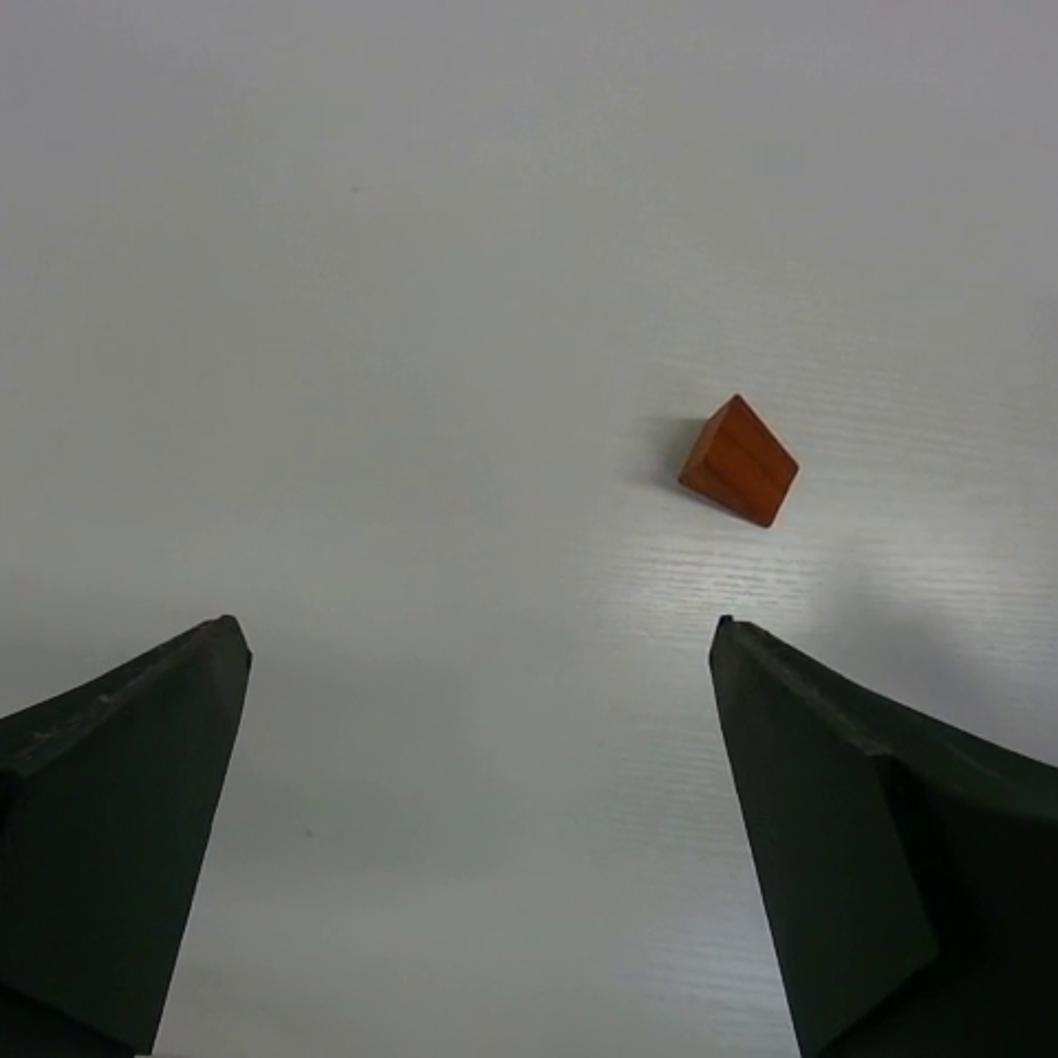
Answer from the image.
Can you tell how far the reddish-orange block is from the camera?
32.1 cm

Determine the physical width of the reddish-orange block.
3.5 cm

